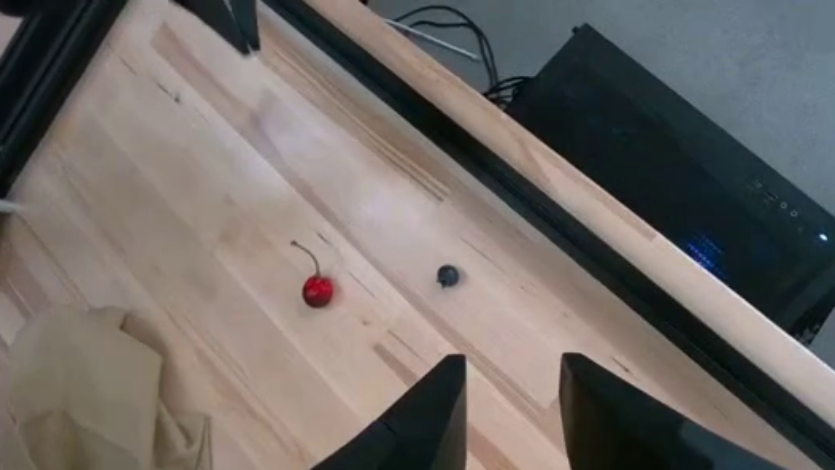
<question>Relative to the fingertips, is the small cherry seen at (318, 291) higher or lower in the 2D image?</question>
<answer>Higher.</answer>
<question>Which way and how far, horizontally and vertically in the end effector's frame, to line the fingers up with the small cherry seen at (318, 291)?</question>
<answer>122 mm left / 79 mm down.</answer>
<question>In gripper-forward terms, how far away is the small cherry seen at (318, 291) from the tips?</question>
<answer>255 mm.</answer>
